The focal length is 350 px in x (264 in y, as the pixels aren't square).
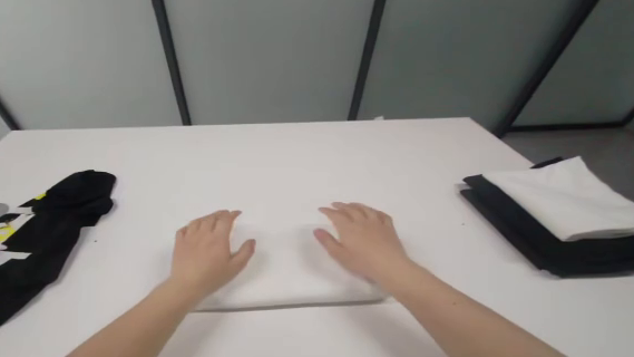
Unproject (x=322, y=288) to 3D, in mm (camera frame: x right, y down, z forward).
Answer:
(6, 184, 421)

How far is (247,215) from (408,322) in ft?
1.016

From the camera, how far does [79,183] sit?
1.991 feet

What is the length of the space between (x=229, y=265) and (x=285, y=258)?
9.5 cm

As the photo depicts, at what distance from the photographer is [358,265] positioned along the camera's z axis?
1.316 ft

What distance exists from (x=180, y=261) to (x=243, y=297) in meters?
0.098

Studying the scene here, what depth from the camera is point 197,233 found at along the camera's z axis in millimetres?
422

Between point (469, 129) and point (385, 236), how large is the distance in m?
0.693

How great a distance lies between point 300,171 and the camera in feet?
2.384

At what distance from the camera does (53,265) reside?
42.9 centimetres

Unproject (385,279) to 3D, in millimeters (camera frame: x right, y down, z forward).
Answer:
(72, 145, 374)

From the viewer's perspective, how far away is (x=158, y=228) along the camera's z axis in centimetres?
52.4

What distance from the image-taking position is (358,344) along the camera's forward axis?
0.366 m

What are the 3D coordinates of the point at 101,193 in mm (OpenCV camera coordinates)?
(-401, 35, 592)

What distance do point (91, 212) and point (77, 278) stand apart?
0.178 metres

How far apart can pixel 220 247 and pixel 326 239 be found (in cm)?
13.4

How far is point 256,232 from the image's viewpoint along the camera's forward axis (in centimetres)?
50.8

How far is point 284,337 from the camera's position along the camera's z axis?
362mm
